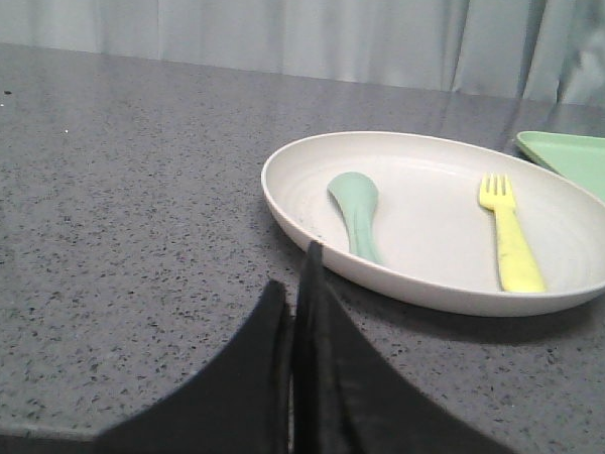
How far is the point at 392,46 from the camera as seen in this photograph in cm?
72.7

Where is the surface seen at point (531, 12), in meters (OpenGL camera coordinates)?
(0.329, 0.307, -0.701)

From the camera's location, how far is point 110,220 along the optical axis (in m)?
0.30

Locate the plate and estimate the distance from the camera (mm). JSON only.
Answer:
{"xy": [293, 202], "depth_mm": 334}

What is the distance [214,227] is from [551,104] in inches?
25.04

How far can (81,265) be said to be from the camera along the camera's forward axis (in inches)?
10.22

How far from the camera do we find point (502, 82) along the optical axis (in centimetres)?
74.7

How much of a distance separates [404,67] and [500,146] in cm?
27.3

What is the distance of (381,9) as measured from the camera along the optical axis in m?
0.70

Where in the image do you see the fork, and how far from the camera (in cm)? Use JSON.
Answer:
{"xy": [511, 235], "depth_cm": 30.7}

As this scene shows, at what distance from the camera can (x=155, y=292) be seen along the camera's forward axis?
0.25 m

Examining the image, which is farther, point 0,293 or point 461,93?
point 461,93

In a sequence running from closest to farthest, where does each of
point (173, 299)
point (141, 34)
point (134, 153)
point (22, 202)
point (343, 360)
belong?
point (343, 360)
point (173, 299)
point (22, 202)
point (134, 153)
point (141, 34)

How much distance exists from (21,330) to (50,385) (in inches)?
1.49

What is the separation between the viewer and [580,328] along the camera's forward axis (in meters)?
0.25

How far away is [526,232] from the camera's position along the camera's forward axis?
334 millimetres

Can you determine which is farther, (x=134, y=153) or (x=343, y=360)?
(x=134, y=153)

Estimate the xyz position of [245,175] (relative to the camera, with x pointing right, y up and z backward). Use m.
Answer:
(-0.045, 0.041, -0.389)
